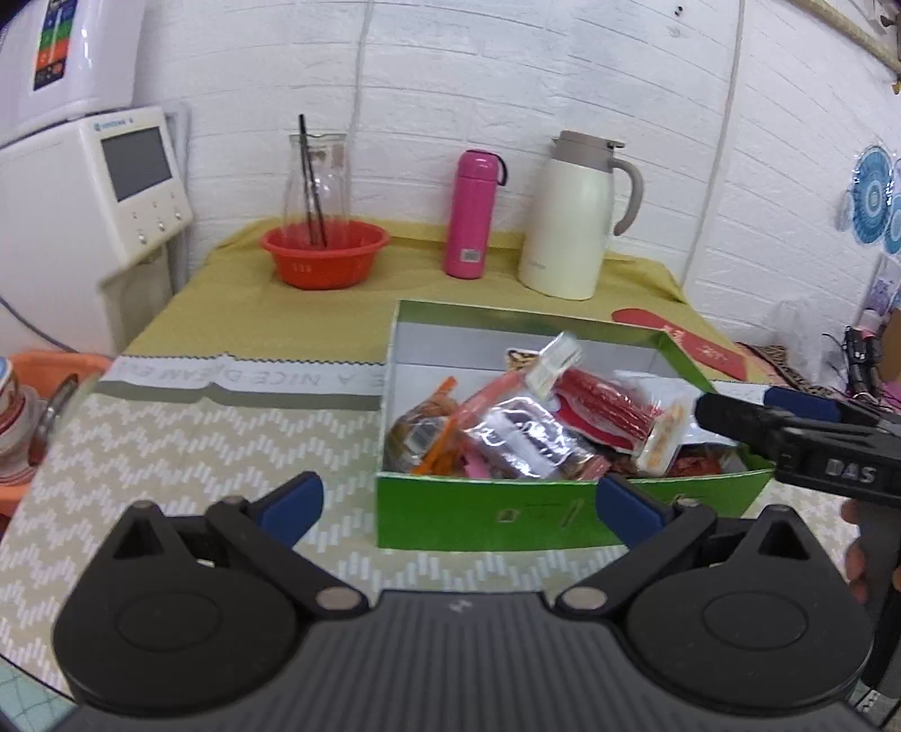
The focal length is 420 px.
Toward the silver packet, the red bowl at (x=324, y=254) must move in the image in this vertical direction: down.
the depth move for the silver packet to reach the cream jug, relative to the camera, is farther
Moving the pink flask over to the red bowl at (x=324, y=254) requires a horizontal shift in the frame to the left.
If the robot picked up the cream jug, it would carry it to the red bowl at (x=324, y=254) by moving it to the left in the frame.
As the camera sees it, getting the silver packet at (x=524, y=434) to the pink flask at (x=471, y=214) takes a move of 0.03 meters to the left, 0.28 meters up and 0.34 meters forward.
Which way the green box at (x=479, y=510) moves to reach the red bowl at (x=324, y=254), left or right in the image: left.
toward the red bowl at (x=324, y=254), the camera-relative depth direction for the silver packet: farther
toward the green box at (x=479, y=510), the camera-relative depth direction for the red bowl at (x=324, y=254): closer
